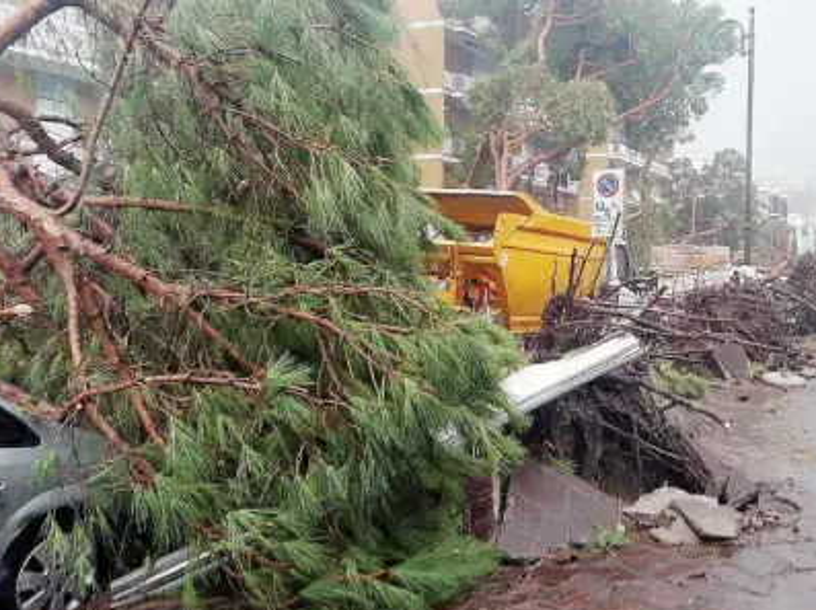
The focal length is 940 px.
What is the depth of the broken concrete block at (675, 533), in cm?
633.6
